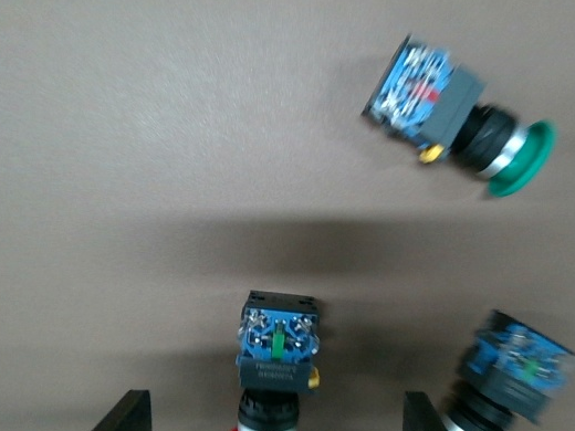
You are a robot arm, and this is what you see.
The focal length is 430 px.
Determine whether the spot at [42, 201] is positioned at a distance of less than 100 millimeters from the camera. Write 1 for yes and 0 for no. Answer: 0
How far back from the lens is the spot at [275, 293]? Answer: It's roughly 217 millimeters from the lens.
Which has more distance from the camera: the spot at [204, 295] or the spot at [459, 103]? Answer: I think the spot at [204, 295].
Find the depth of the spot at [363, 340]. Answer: About 223 millimeters from the camera.
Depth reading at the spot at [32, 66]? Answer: Estimated at 203 millimeters.
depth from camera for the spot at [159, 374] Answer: Depth: 221 millimeters.
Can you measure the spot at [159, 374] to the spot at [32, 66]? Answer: I get 159 millimeters.
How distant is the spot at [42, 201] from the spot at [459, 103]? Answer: Close to 198 millimeters.
